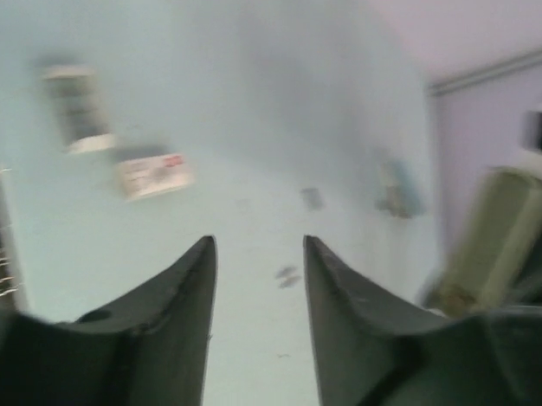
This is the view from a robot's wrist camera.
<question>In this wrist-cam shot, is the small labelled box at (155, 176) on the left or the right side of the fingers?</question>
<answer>left</answer>
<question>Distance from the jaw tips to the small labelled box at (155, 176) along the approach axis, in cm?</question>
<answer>12.5 centimetres</answer>
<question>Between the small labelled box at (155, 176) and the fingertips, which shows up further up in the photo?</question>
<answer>the small labelled box at (155, 176)</answer>
